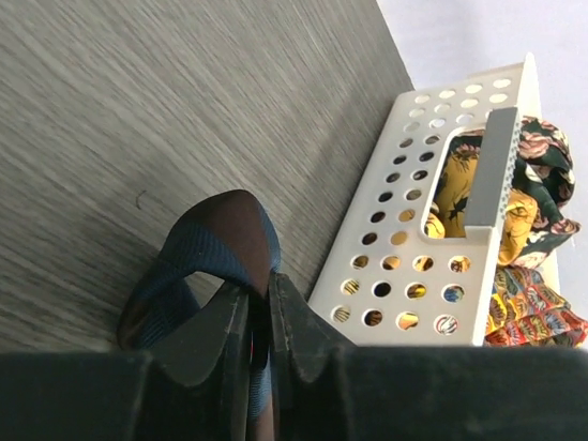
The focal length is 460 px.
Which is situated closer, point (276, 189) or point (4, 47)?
point (4, 47)

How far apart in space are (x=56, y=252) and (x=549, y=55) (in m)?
0.35

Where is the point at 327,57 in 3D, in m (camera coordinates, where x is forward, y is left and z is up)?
(0.246, -0.017, 0.086)

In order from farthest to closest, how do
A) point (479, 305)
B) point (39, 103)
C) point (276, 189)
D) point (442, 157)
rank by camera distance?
point (442, 157), point (276, 189), point (479, 305), point (39, 103)

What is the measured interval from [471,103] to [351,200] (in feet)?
0.29

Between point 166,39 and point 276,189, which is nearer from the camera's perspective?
point 166,39

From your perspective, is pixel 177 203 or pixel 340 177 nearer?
pixel 177 203

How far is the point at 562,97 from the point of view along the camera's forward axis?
1.193 feet

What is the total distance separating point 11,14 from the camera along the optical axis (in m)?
0.11

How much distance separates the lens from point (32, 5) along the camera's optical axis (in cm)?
11.7

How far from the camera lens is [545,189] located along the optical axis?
1.004ft

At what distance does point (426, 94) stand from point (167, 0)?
7.63 inches

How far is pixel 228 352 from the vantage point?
8.9 centimetres

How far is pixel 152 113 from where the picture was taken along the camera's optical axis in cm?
15.0

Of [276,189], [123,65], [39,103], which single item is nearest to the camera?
[39,103]

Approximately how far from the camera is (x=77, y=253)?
0.421ft

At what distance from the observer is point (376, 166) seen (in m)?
0.27

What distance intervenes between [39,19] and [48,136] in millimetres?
31

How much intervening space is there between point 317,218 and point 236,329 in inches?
5.65

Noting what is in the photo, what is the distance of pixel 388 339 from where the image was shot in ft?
0.62

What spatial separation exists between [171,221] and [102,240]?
0.091ft

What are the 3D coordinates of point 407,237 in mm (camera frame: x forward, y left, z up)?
(222, -53, -8)

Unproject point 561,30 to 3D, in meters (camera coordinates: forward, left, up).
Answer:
(0.316, -0.177, 0.126)
